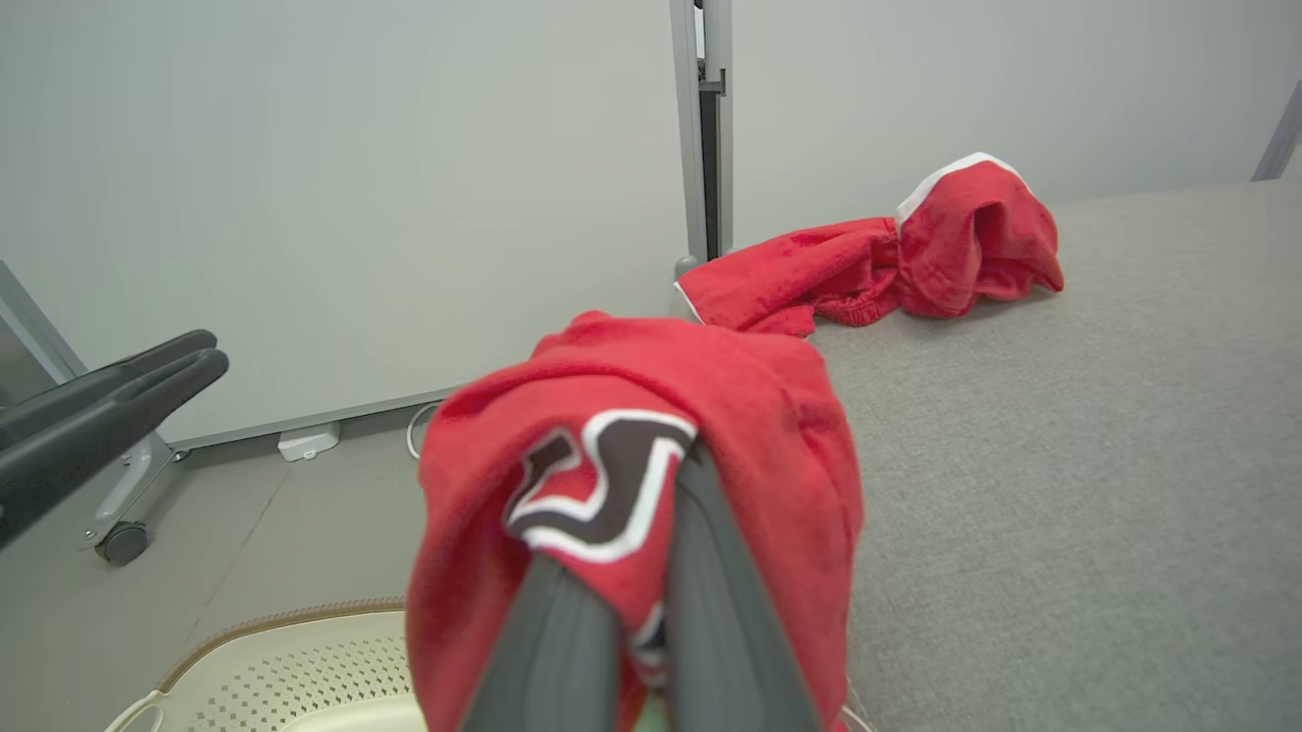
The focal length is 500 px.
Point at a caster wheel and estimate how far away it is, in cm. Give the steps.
Location: (121, 542)
Endpoints: (107, 560), (143, 524)
Apparent size = √((143 − 107)² + (560 − 524)²) = 51 px
True size ≈ 6.8 cm
Depth = focal length × true size ÷ apparent size = 500 × 6.8 ÷ 51 = 66.7 cm
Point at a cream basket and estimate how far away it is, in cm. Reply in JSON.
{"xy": [274, 675], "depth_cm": 46.1}
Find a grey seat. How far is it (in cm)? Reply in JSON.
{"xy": [1100, 427], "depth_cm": 24.6}
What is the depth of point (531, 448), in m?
0.075
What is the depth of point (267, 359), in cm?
76.4
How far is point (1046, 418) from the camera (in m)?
0.256
